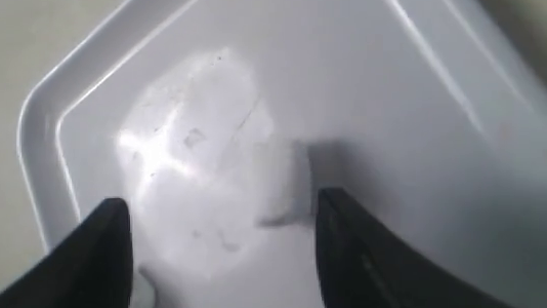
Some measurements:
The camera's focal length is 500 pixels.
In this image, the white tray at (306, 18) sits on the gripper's right.
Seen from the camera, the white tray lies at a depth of 0.166 metres.
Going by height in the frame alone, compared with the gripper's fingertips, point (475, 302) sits lower.
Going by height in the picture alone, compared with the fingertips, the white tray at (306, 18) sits higher.
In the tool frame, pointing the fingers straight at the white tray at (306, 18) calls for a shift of 0.028 metres right and 0.039 metres up.
